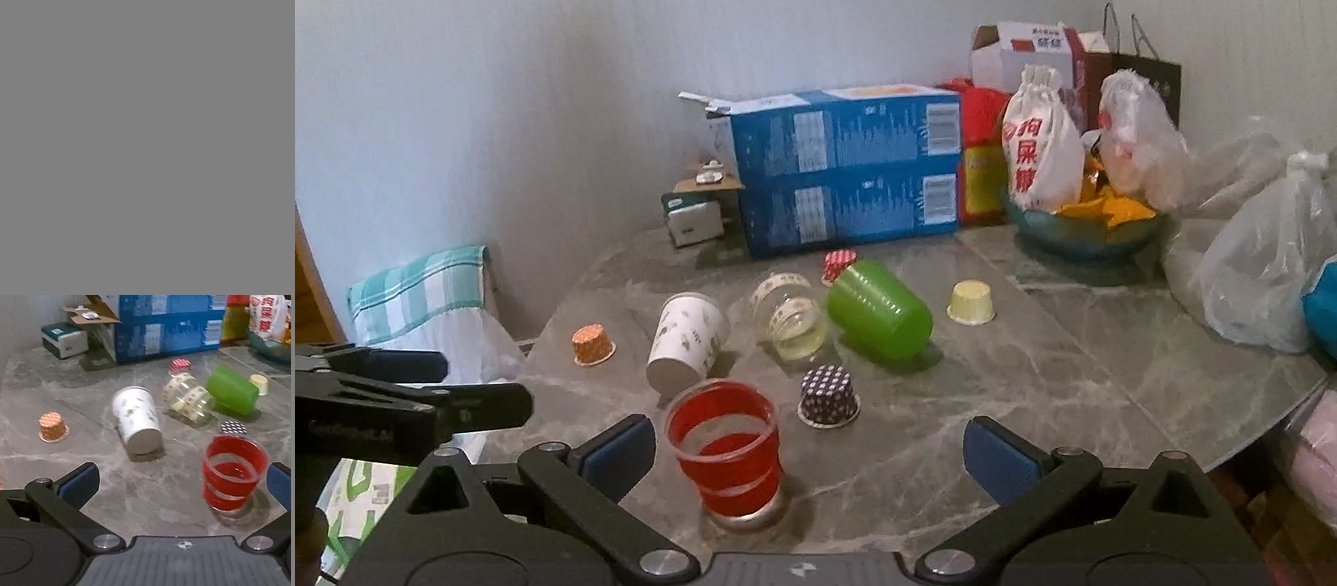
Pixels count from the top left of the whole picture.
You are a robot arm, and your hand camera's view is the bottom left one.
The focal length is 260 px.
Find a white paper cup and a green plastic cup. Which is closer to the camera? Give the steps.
White paper cup: pixel (137, 419), depth ≈ 34.4 cm
Green plastic cup: pixel (231, 390), depth ≈ 43.6 cm
Compare the depths: 34.4 < 43.6
Closer to the camera: white paper cup
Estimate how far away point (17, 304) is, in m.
0.59
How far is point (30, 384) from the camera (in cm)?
50.4
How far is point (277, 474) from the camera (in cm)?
12.6
